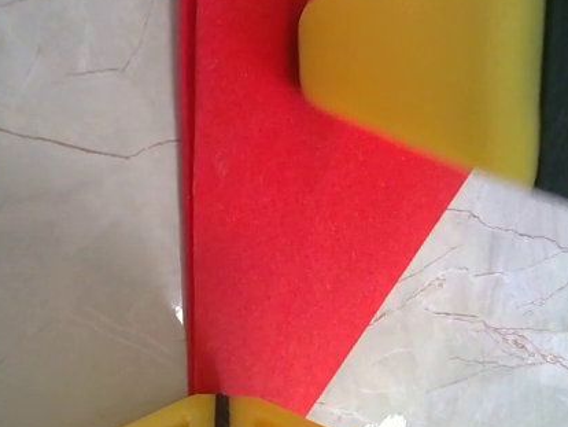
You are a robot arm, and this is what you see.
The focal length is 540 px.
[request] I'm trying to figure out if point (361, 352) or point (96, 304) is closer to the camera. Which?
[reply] Point (96, 304).
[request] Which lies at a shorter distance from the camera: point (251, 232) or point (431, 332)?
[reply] Point (251, 232).
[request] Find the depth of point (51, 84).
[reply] 6.7 centimeters.
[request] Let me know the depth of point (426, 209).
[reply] 11.7 centimeters.
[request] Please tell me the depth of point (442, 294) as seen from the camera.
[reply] 12.9 centimeters.
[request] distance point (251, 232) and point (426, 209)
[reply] 4.4 centimeters.
